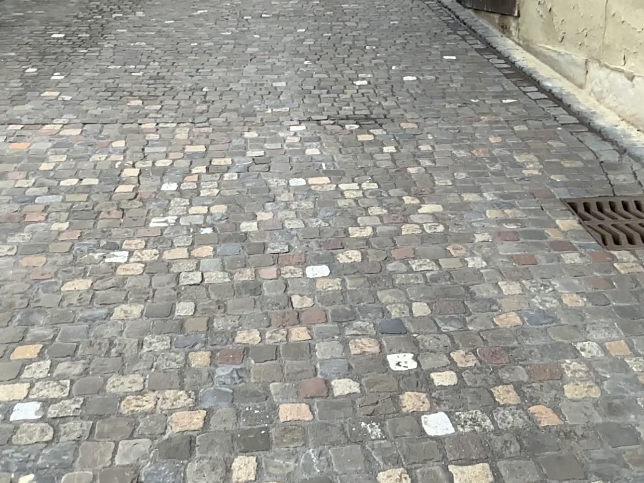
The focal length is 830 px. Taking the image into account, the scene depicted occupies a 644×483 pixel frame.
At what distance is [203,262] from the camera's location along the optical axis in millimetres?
3156

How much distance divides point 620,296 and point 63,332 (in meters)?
1.87

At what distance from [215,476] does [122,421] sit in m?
0.36

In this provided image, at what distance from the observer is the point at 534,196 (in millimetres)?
3699

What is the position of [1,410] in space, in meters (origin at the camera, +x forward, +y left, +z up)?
(2.32, 0.90, -0.47)

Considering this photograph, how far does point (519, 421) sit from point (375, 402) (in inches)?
15.4

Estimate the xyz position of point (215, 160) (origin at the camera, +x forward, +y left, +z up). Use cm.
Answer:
(408, 53, 40)

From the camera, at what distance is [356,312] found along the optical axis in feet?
9.20

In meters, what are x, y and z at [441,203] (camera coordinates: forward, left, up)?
(3.61, -0.52, 0.17)

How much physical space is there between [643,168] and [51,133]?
3.06 meters

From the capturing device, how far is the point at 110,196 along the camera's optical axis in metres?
3.71

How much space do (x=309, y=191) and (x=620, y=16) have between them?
2.06 m

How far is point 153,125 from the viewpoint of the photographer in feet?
14.9

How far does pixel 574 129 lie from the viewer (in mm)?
4559

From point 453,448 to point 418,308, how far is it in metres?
0.71

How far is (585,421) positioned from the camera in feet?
7.40

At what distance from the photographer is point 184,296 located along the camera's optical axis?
2.92 meters

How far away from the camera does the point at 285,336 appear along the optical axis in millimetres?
2676
